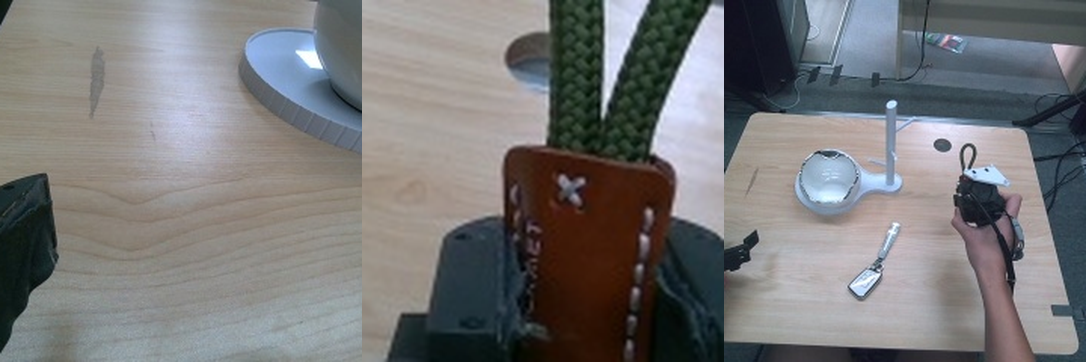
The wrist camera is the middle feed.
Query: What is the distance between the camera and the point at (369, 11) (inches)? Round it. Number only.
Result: 15
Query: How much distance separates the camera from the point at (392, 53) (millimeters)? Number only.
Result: 350
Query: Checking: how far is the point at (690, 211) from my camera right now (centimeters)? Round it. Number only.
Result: 31
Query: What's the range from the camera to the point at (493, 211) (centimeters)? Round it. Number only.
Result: 29
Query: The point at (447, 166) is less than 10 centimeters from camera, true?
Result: no
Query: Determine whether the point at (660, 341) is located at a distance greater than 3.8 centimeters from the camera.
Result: yes
